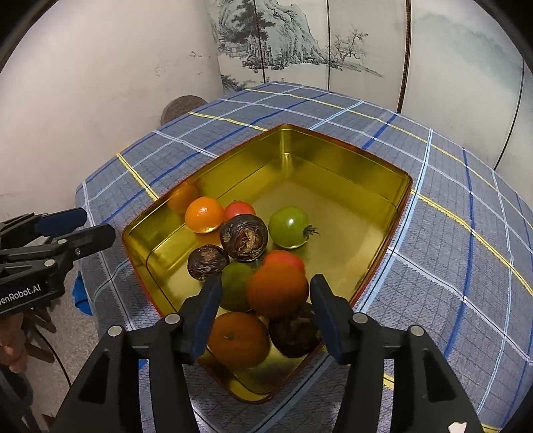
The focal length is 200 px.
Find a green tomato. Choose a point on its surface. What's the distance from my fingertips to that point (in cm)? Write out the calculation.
Where the fingertips would meet: at (266, 282), depth ≈ 12.9 cm
Green tomato: at (288, 226), depth ≈ 16.3 cm
Forward = object depth - fingertip depth = 16.3 - 12.9 = 3.4 cm
Right of the fingertips ≈ 1.8 cm
Down from the fingertips ≈ -3.6 cm
Total distance = sqrt(forward^2 + right^2 + down^2) = sqrt(3.4^2 + 1.8^2 + (-3.6)^2) = 5.3 cm
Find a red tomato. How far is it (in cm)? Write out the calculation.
Location: (239, 210)
Edge pixels: (224, 212), (252, 207)
Size in pixels = sqrt((252 - 224)^2 + (212 - 207)^2) = 28 px
Physical size ≈ 2.6 cm
Distance from the camera = focal length * physical size / size in pixels = 200 * 2.6 / 28 = 18.6 cm
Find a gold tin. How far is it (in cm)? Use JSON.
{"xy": [352, 153], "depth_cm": 20.3}
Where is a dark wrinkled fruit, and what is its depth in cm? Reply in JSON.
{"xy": [295, 335], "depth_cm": 11.2}
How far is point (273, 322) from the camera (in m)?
0.122
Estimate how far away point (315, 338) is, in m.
0.112
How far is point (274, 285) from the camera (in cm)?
11.4
